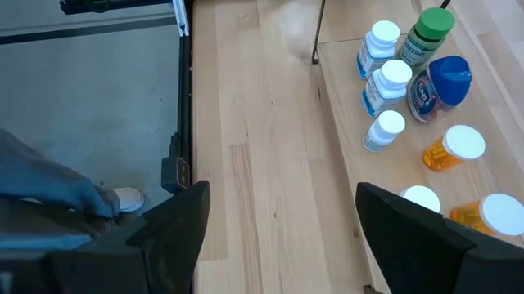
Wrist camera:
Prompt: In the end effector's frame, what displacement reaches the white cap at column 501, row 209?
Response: Move 0.255 m right, 0.112 m down and 0.152 m forward.

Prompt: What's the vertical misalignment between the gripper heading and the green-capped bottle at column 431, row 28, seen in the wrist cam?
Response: Estimate: 0.081 m up.

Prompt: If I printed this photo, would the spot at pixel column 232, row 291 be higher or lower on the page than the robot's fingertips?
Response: The spot at pixel column 232, row 291 is lower in the photo.

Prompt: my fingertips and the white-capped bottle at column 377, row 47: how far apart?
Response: The gap is 0.359 m.

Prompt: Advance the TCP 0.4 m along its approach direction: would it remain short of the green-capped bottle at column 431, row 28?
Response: No.

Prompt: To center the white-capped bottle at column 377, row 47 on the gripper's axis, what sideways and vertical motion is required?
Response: To line the gripper up with the white-capped bottle at column 377, row 47 in its own frame, it should move 0.160 m right and 0.056 m up.

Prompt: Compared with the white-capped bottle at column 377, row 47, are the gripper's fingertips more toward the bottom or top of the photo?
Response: The gripper's fingertips are closer to the bottom edge than the white-capped bottle at column 377, row 47.

